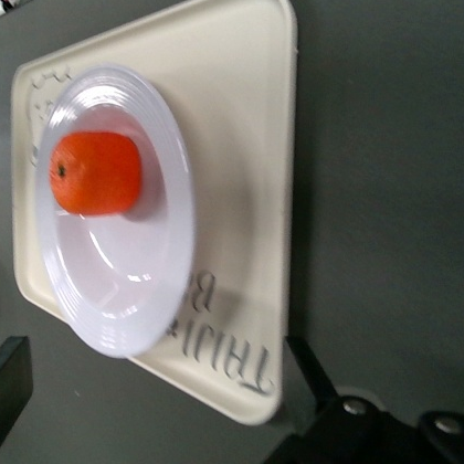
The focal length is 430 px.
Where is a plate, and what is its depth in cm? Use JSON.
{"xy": [118, 270], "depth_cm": 37.8}
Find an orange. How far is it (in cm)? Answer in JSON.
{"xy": [96, 165], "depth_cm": 30.6}
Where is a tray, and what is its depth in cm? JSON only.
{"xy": [215, 52], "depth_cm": 28.0}
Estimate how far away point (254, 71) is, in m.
0.258
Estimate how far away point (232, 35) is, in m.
0.269
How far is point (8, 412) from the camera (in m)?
0.131
